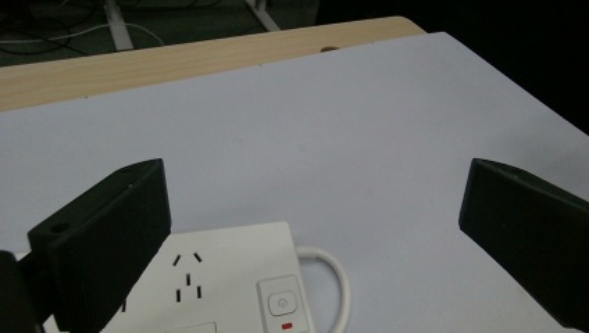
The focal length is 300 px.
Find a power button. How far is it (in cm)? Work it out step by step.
Position in the image: (281, 301)
Edges: (270, 306), (294, 301)
Size in the image = √((294 - 270)² + (306 - 301)²) = 25 px
Actual size ≈ 1.6 cm
Distance from the camera = focal length · actual size / size in the image = 300 · 1.6 / 25 = 19.2 cm
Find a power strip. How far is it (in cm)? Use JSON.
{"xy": [220, 283], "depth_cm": 19.8}
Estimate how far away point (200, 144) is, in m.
0.292
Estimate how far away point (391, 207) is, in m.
0.294
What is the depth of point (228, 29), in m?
1.588
